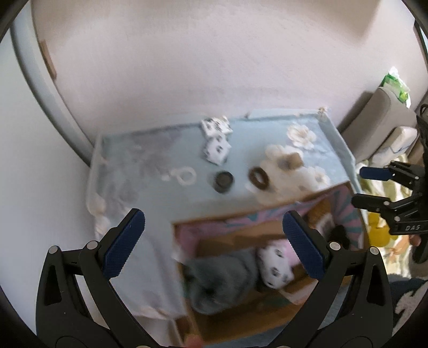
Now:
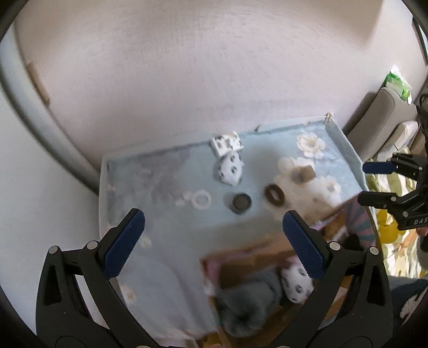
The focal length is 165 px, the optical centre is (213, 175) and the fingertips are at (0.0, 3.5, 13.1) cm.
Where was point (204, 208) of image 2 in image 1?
[188, 184]
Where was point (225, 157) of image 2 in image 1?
[213, 137]
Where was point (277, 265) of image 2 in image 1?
[256, 247]
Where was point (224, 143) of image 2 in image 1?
[213, 125]
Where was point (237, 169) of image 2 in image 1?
[222, 149]
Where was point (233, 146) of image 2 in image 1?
[222, 129]
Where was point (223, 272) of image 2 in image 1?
[199, 247]
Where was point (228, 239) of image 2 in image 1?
[208, 214]
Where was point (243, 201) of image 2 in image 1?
[226, 179]
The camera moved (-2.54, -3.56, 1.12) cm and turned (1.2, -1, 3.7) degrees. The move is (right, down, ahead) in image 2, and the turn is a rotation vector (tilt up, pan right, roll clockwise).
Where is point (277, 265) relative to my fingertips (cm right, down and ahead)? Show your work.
Match in image 1: (256, 247)
Lens distortion: too large to triangulate
Estimated depth ≈ 25.1 cm
Right of the camera ≈ 11.5 cm
Down from the camera ≈ 16.3 cm
From the fingertips = (right, down, depth) − fingertips = (11.5, 16.3, 25.1) − (0.0, 3.5, 13.1) = (11.5, 12.8, 12.0) cm
Between the fingers? no
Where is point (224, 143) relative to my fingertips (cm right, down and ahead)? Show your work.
Match in image 1: (213, 125)
Lens distortion: too large to triangulate
Estimated depth ≈ 37.0 cm
Right of the camera = (x − centre x) × depth ÷ focal length = (224 − 213) × 37.0 ÷ 165 = 2.5 cm
Down from the camera = (y − centre y) × depth ÷ focal length = (143 − 175) × 37.0 ÷ 165 = -7.2 cm
From the fingertips = (right, down, depth) − fingertips = (2.5, -7.2, 37.0) − (0.0, 3.5, 13.1) = (2.5, -10.7, 23.9) cm
Between the fingers? no
